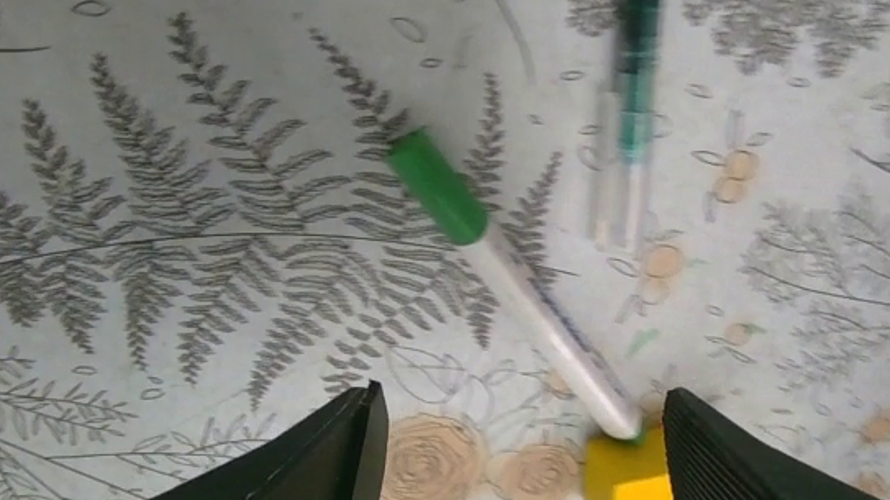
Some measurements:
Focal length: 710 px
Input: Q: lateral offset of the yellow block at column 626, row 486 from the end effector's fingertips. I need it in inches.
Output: 1.2 inches right
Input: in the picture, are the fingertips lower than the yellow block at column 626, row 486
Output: no
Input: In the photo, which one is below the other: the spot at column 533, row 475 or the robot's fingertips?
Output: the spot at column 533, row 475
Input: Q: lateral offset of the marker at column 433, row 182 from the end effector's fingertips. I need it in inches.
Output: 0.9 inches left
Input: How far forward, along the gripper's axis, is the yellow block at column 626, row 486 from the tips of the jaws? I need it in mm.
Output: 16 millimeters
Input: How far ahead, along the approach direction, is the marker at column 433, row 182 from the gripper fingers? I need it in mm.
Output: 57 millimeters
